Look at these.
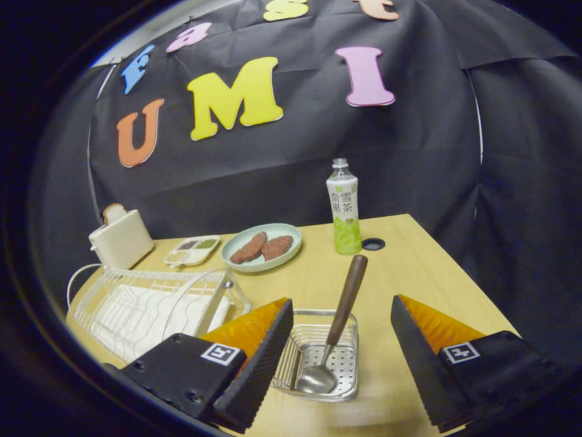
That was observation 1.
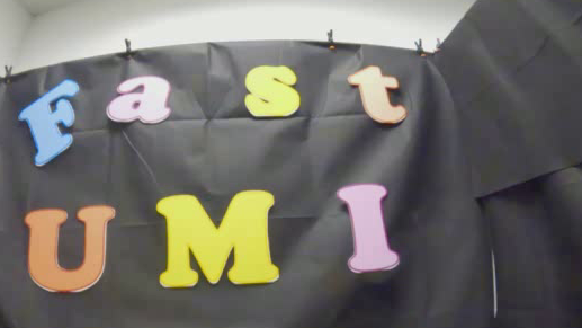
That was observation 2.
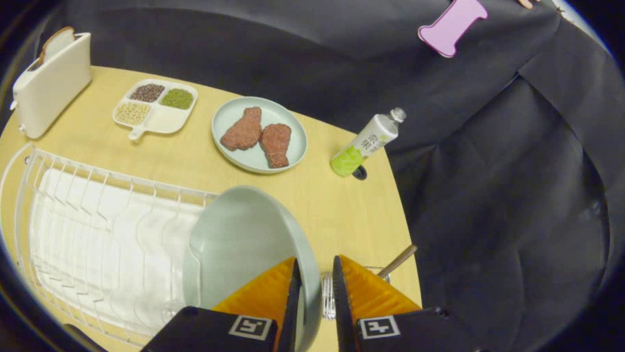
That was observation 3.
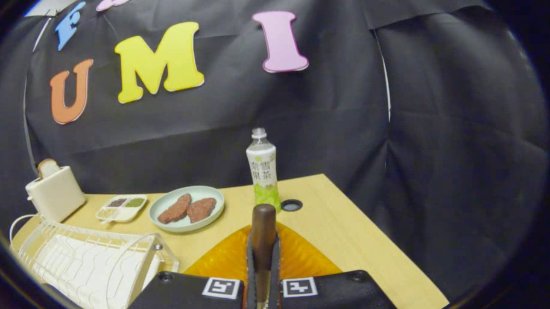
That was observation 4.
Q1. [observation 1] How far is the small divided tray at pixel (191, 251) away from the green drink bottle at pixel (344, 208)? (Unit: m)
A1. That's roughly 0.460 m.

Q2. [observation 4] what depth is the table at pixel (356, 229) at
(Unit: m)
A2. Approximately 0.316 m.

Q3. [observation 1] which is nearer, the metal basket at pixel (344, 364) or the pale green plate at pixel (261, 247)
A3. The metal basket sits closer.

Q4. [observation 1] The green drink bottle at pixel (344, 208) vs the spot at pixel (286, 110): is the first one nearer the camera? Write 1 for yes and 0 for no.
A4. 1

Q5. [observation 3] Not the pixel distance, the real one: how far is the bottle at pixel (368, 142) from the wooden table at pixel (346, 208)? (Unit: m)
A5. About 0.161 m, straight-line.

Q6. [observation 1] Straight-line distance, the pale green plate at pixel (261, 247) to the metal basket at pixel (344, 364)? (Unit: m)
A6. Around 0.345 m.

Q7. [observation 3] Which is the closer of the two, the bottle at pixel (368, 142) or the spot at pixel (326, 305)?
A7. The nearer one is the spot at pixel (326, 305).

